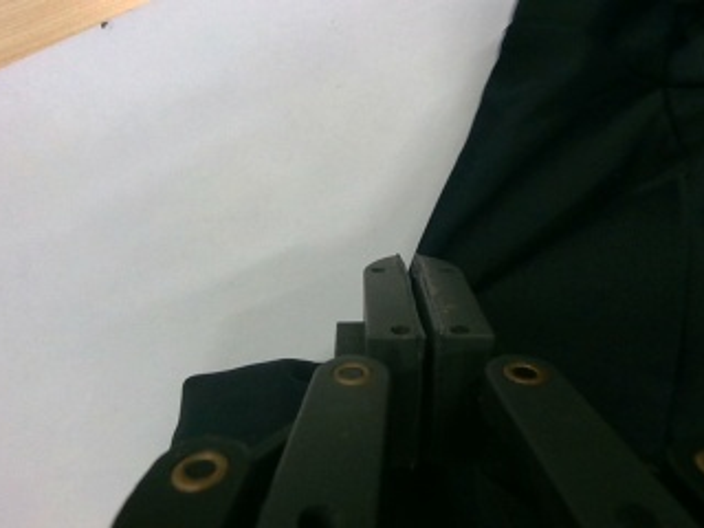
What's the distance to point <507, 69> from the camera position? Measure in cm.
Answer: The range from the camera to point <507, 69> is 14.7 cm.
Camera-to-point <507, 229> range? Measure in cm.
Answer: Looking through the camera, point <507, 229> is about 12.2 cm away.
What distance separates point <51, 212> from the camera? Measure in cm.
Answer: The distance from the camera to point <51, 212> comes out to 15.4 cm.
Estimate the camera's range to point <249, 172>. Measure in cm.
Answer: The distance from the camera to point <249, 172> is 15.2 cm.
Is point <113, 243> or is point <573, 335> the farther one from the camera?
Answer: Of point <113, 243> and point <573, 335>, the one sitting further away is point <113, 243>.
